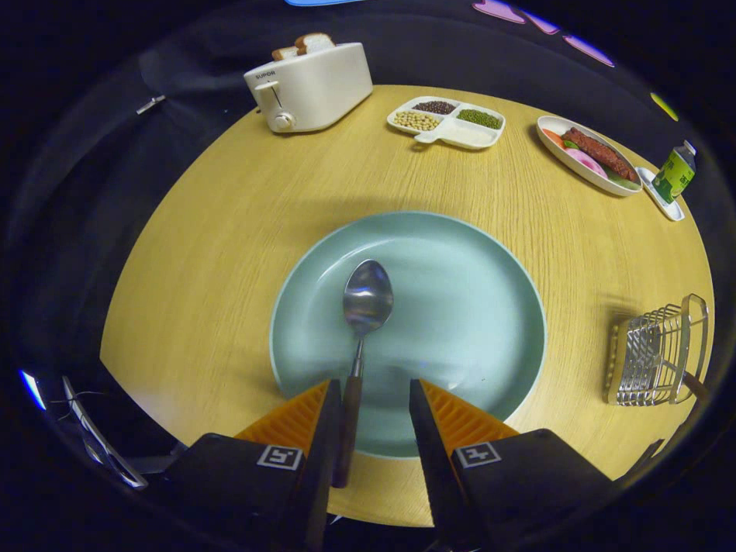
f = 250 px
The point at [558, 386] and the point at [463, 118]: how much farther off is the second one?
150 millimeters

At what distance from the camera does the point at [193, 271] appear?
256 millimeters

What distance is the point at [385, 125] from the camera at?
325 millimeters

the depth at the point at [307, 284]?
199 millimeters

